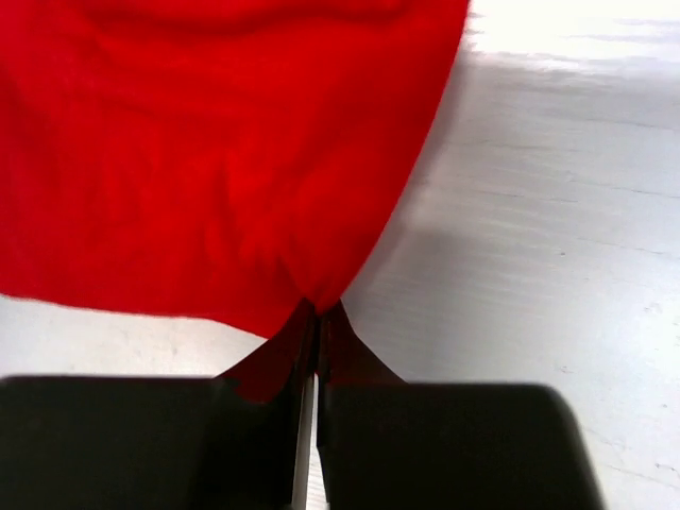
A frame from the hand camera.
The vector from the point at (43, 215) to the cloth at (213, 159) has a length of 7.9 centimetres.
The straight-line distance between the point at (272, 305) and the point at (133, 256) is 5.7 centimetres.
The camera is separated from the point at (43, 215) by 16.0 centimetres.
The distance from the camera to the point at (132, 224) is 15.2 centimetres.
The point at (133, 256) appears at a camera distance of 15.8 centimetres.
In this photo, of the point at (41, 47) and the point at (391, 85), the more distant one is the point at (41, 47).
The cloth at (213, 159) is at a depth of 13.6 centimetres.
